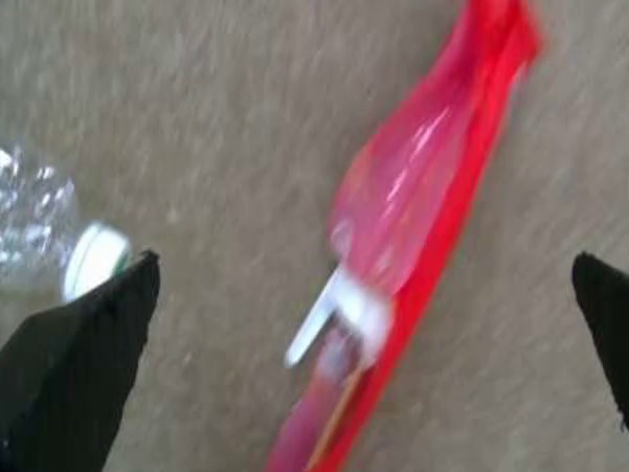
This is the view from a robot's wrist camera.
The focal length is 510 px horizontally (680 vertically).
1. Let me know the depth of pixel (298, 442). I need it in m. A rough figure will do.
About 0.28 m
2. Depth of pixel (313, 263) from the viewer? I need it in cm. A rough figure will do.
About 29 cm
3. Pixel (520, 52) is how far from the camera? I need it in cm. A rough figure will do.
About 28 cm
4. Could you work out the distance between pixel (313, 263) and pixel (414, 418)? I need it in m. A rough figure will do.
About 0.08 m
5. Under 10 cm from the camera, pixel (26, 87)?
No
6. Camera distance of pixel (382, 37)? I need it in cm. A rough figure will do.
About 30 cm
